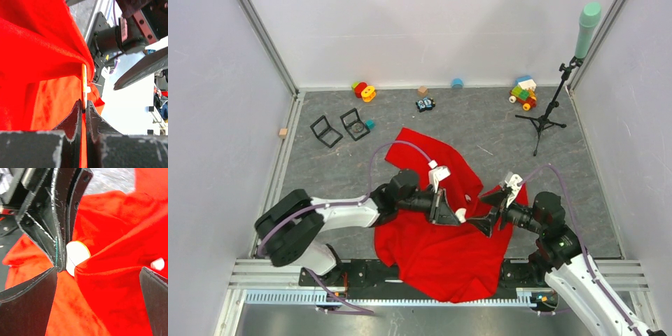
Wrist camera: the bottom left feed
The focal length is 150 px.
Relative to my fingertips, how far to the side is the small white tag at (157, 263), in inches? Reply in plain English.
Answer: Measured sideways from the fingers, the position of the small white tag at (157, 263) is 3.8 inches right.
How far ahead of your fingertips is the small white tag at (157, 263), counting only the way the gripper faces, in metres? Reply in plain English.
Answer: Measured along the approach axis, the fingertips are short of the small white tag at (157, 263) by 0.061 metres.
